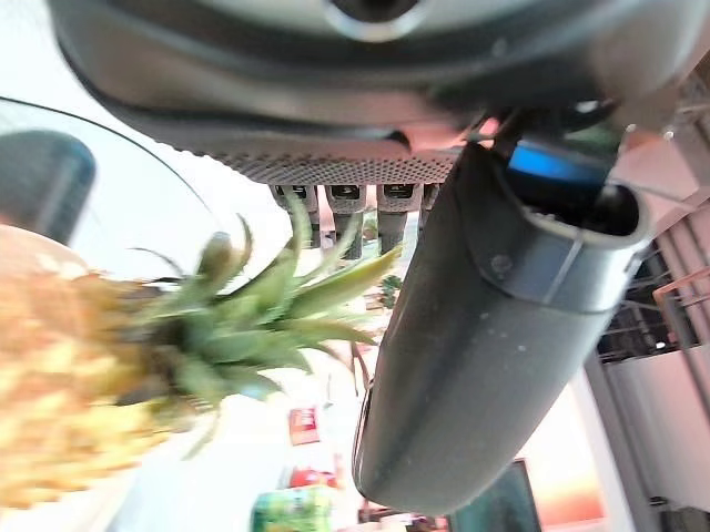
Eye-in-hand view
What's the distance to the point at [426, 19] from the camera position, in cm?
3.9

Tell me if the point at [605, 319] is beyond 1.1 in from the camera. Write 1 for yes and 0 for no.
1

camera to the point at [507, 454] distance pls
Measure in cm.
7.6

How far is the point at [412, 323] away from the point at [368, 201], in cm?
8.4

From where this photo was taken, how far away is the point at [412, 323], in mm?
69

